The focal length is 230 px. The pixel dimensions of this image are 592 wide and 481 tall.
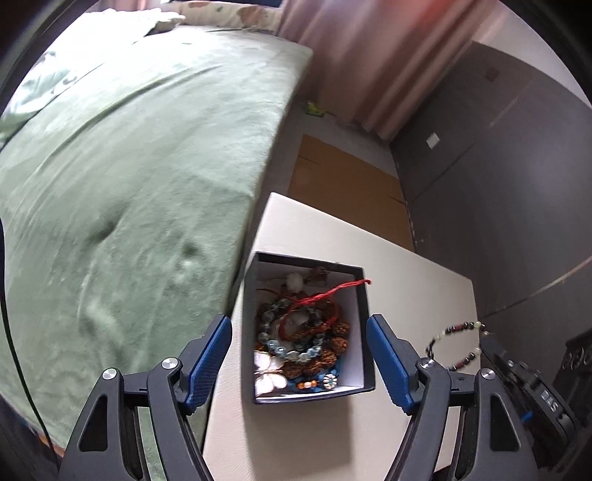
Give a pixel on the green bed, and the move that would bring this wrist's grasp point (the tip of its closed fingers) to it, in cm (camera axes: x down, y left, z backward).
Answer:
[130,167], offset (-15.6, 22.6, -9.7)

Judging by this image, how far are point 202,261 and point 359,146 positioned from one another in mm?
1425

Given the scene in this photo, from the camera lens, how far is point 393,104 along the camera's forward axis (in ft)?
3.856

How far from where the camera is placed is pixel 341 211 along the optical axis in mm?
978

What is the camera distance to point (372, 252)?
1.024 feet

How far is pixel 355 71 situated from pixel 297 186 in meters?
0.900

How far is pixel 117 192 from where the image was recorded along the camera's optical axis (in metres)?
0.206

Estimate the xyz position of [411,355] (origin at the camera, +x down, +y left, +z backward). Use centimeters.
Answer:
(4.2, -4.8, -8.1)

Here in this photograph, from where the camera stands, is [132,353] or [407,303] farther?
[407,303]

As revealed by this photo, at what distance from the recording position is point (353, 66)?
0.986m

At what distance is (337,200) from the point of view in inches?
39.46

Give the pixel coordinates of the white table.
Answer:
[407, 281]

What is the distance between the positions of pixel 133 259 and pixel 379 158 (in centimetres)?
152.5

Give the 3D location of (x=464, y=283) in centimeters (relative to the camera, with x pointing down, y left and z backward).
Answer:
(5.3, -34.0, -37.2)

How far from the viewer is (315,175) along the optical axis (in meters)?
1.034

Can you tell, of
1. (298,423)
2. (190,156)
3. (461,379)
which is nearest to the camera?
(461,379)

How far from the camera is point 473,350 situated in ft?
0.994

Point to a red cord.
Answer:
(326, 296)

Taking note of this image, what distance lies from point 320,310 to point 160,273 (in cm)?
16.0

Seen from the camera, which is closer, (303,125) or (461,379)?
(461,379)

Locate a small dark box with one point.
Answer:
[360,333]
